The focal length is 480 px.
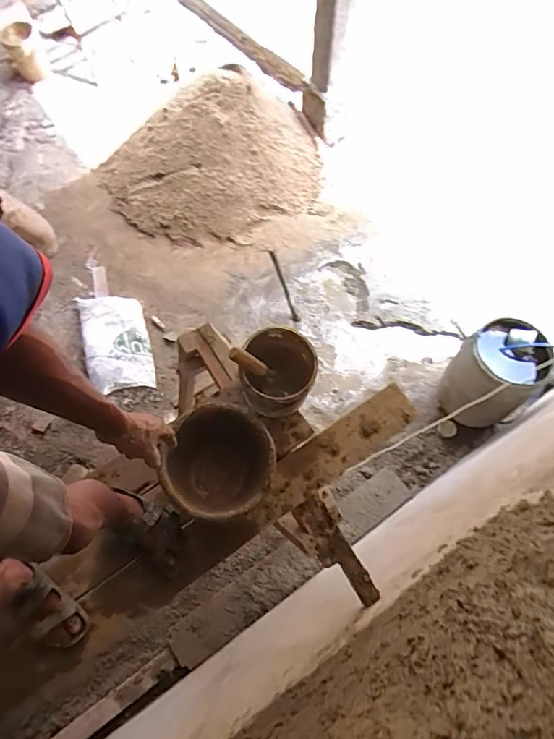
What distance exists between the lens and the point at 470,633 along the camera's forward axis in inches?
24.56

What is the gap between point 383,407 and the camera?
125.9 cm

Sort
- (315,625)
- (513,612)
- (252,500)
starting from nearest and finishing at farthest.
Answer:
(513,612) < (252,500) < (315,625)

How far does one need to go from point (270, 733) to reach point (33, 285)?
33.43 inches

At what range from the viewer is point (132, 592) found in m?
1.100

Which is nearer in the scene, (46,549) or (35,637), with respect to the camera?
(46,549)

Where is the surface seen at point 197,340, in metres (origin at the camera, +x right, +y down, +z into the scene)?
(-0.224, -0.083, 1.346)

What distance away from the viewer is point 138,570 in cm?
110.6

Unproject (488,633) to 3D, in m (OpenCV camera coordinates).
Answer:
(0.261, 0.327, 0.588)

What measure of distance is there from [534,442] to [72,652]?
80.15 inches

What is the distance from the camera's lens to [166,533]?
3.684 ft

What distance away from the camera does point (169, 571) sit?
1.101m

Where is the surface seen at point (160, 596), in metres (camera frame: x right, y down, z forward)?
(-0.269, 0.525, 1.100)

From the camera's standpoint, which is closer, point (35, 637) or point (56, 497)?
point (56, 497)

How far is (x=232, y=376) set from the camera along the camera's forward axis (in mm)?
1362

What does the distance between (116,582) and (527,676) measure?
912 mm

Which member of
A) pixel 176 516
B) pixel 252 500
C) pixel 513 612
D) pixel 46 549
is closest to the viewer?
pixel 513 612

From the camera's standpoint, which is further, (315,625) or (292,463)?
(315,625)

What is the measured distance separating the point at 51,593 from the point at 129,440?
64.5 cm

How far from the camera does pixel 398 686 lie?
653 millimetres

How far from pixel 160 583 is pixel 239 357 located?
55.5cm

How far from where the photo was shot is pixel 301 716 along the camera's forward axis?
32.18 inches

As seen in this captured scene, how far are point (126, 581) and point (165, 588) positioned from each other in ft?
0.304
